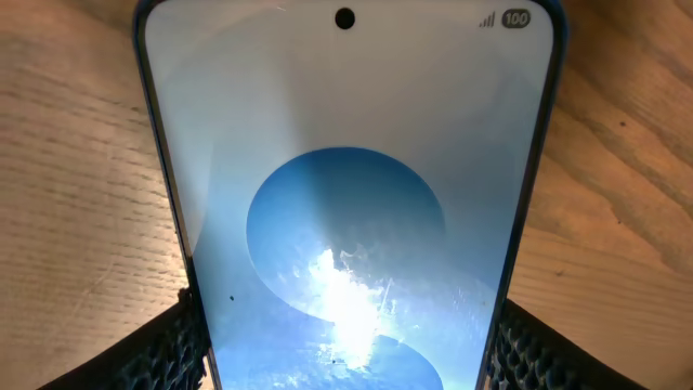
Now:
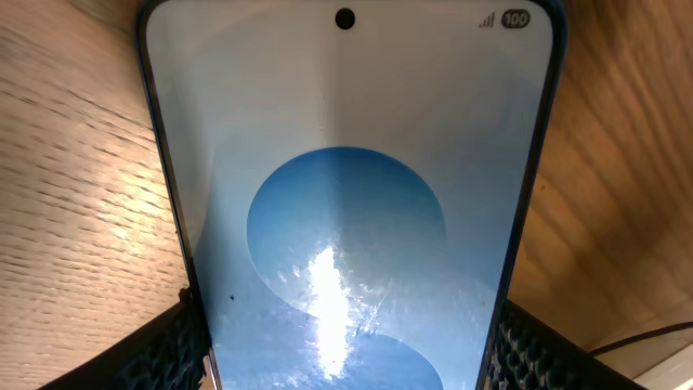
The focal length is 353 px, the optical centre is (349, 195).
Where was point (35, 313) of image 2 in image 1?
[77, 319]
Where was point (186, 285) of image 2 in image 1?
hidden
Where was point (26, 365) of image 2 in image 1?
hidden
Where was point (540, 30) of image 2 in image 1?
on the gripper
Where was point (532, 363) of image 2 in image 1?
on the gripper
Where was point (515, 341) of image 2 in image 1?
on the gripper
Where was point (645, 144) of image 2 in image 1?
out of view
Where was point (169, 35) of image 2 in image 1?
moved
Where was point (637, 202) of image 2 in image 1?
out of view
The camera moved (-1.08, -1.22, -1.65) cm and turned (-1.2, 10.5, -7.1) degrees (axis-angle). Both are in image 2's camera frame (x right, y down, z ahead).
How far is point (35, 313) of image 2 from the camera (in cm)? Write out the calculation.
Match in image 1: (77, 319)
Lens distortion: small
With the camera's turn undone = (77, 319) rotated by (1.2, -10.5, 7.1) degrees = (-59, 288)
Disparity in x = -59 - 35 = -94 px
Pixels from centre = -59 - 349 = -408 px
Depth = (focal length * move right - pixels from centre * move ahead) / disparity = (353 * (-1.08) - (-408) * (-1.65)) / (-94) = (-381.24 - 673.2) / (-94) = -1054.44 / (-94) = 11.2 cm
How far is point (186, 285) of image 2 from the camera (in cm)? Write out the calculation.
Match in image 1: hidden, so can't triangulate
Estimated depth ≈ 12.1 cm
